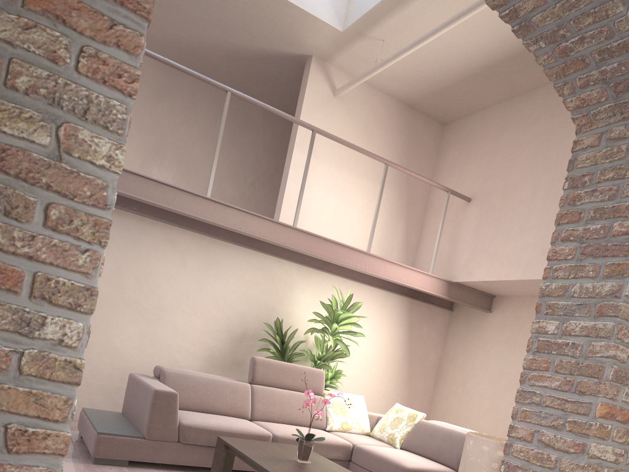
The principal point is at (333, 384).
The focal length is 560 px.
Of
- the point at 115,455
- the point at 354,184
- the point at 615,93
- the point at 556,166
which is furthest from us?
the point at 354,184

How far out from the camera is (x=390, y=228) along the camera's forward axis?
22.5 feet

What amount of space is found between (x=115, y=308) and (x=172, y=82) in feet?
11.5

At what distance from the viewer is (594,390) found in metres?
2.11

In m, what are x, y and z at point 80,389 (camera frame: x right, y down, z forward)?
(-2.39, 0.05, 5.27)

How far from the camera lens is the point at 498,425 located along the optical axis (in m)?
6.38

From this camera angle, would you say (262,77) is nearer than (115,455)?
No

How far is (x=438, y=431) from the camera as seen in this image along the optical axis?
16.2ft

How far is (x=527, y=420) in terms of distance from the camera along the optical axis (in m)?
2.36

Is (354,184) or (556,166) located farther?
(354,184)

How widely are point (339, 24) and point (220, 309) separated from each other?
120 inches

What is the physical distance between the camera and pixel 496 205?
6.02m

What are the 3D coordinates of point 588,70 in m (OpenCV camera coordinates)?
(0.99, -1.21, 2.15)

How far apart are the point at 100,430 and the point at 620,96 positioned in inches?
140

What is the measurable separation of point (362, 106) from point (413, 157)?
89cm

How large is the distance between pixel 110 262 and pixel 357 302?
7.87ft

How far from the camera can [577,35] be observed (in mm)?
2041

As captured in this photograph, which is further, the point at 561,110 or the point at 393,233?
the point at 393,233

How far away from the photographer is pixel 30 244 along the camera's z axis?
1.11m

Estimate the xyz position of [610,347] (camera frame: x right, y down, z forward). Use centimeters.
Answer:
(104, -14, 209)

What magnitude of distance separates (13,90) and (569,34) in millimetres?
1919

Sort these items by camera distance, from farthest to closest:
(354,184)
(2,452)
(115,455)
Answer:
(354,184) → (115,455) → (2,452)

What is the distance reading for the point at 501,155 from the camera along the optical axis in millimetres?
6069
